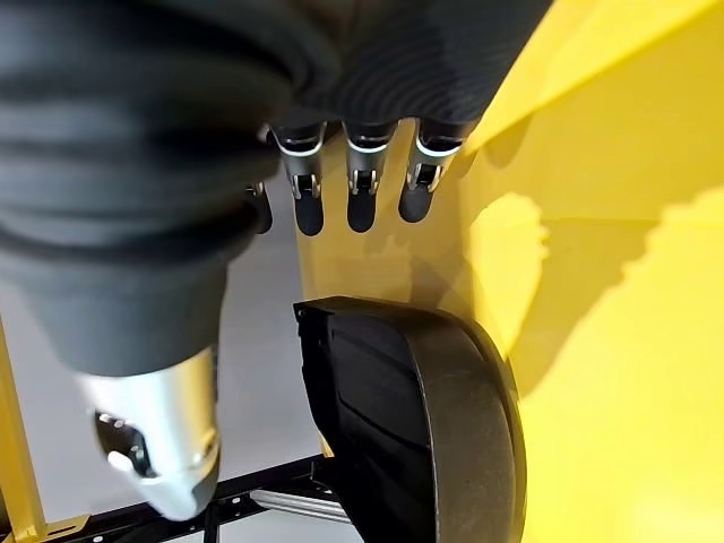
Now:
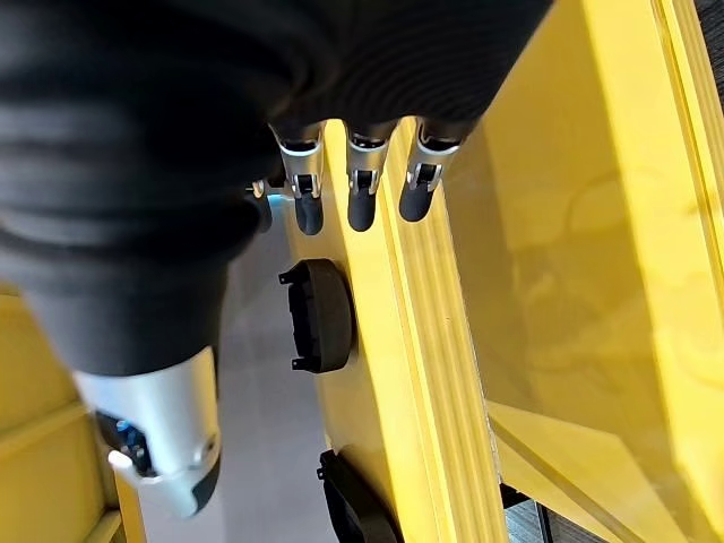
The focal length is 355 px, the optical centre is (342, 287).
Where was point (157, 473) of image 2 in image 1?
on the gripper
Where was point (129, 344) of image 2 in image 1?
on the gripper
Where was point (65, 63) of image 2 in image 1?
on the gripper
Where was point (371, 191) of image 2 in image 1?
on the gripper
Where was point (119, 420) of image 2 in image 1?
on the gripper
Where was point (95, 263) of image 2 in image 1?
on the gripper
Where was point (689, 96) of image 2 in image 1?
out of view
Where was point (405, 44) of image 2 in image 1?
on the gripper
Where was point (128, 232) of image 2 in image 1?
on the gripper
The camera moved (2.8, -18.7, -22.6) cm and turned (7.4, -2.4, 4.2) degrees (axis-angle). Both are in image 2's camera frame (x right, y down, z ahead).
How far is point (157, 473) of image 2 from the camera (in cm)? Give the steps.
Match in image 1: it moves with the camera, so can't triangulate
Depth ~ 7.5 cm
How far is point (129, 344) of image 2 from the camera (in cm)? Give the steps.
Match in image 1: it moves with the camera, so can't triangulate
Depth ~ 6.1 cm
